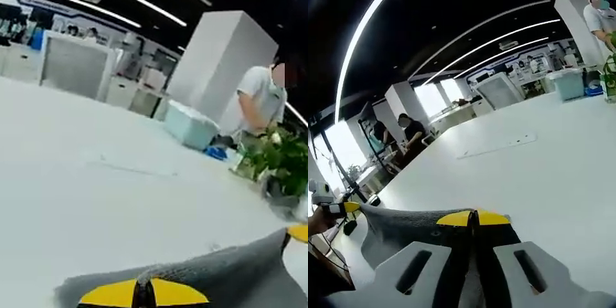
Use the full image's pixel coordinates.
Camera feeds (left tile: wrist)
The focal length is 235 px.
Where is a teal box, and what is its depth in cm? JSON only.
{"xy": [190, 124], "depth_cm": 90.8}
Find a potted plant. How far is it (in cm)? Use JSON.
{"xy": [285, 161], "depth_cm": 77.7}
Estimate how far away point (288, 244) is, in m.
0.525
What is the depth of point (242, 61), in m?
3.178
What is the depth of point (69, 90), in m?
1.160
